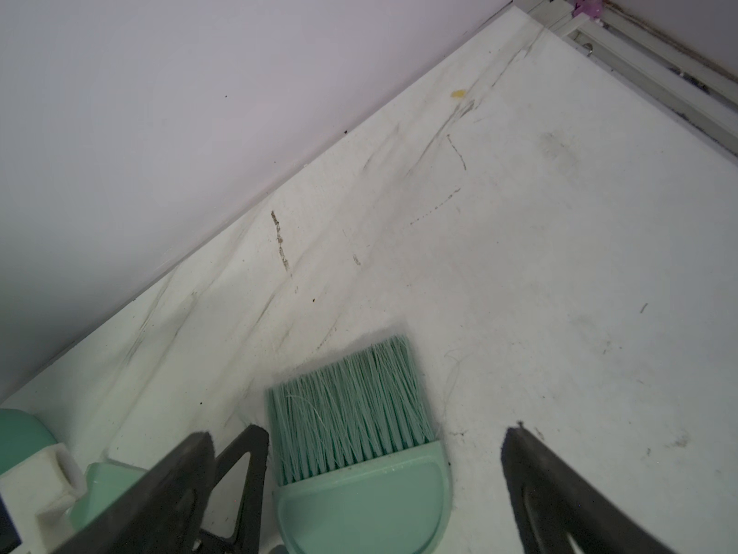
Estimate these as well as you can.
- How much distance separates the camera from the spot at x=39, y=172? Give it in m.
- It's roughly 0.253 meters from the lens.
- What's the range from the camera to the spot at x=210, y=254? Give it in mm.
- I'd say 336 millimeters.
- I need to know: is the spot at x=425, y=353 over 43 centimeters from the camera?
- No.
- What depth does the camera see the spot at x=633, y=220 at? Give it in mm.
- I'd estimate 185 millimeters.
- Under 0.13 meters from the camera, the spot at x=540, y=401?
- No.
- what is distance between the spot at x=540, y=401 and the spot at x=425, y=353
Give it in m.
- ~0.068 meters
